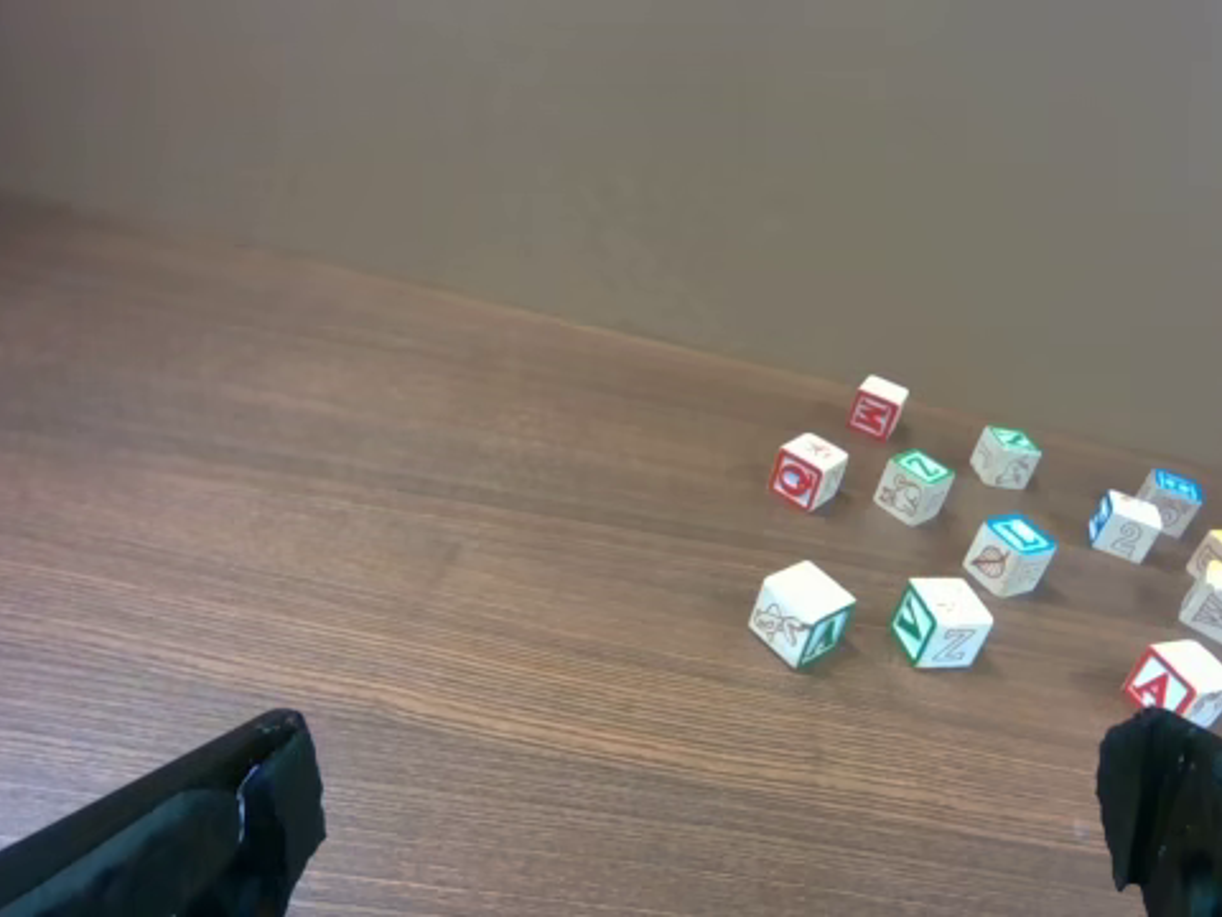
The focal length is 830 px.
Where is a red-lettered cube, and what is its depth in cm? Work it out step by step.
Pixel: (810, 462)
Endpoints: (792, 502), (824, 438)
Size in the image = √((824 − 792)² + (502 − 438)²) = 72 px
True size ≈ 4.0 cm
Distance = focal length × true size / size in the image = 830 × 4.0 / 72 = 46.1 cm
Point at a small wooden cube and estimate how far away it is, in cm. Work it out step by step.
Pixel: (805, 602)
Endpoints: (764, 579), (834, 643)
Size in the image = √((834 − 764)² + (643 − 579)²) = 95 px
True size ≈ 4.2 cm
Distance = focal length × true size / size in the image = 830 × 4.2 / 95 = 36.7 cm
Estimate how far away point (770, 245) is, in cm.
57.9
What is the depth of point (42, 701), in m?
0.258
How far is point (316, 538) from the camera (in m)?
0.351
